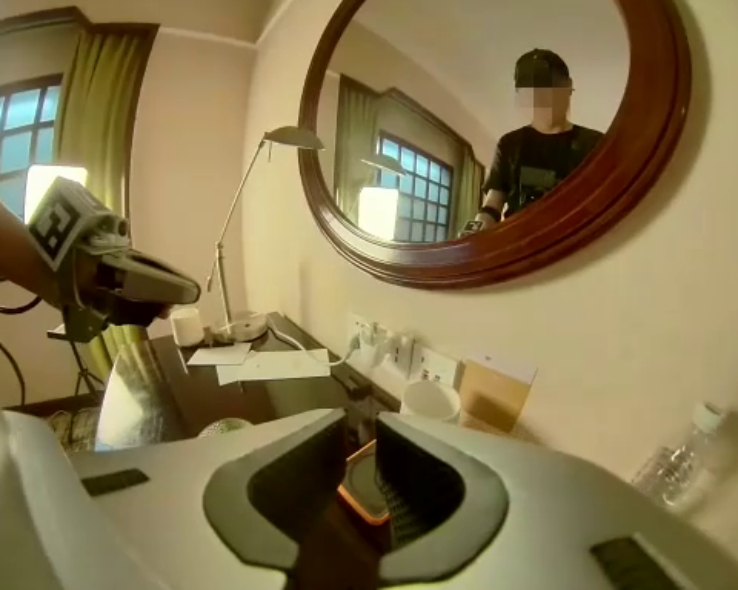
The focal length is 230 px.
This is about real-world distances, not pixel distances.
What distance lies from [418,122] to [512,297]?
0.31 m

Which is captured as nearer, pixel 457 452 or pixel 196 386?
pixel 457 452

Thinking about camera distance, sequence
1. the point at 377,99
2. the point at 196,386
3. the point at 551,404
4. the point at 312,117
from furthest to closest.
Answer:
the point at 312,117
the point at 196,386
the point at 377,99
the point at 551,404

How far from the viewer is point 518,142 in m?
0.22

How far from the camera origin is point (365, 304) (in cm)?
49.7

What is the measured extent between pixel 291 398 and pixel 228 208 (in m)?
1.14

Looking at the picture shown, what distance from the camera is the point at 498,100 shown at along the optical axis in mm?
226

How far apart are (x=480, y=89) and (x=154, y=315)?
20.06 inches

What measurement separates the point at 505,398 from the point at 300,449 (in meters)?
0.33

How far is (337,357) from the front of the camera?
1.961ft

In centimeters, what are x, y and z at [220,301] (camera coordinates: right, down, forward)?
(-84.6, 4.2, 119.5)

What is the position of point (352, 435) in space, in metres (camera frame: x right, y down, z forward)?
(-0.027, 0.238, 0.359)

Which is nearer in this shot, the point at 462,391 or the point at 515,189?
the point at 515,189

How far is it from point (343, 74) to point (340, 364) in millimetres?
724

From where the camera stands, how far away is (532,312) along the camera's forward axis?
0.843 ft

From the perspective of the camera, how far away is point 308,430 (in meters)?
0.08

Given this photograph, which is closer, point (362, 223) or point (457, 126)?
point (457, 126)

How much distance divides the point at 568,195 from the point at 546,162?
0.05 metres

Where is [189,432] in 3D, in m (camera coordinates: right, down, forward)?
(-0.308, 0.239, 0.308)

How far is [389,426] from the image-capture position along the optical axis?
8.9 cm

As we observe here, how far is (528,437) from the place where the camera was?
0.879 ft

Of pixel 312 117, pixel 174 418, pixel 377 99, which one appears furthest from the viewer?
pixel 312 117

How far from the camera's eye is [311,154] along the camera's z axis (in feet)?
1.79
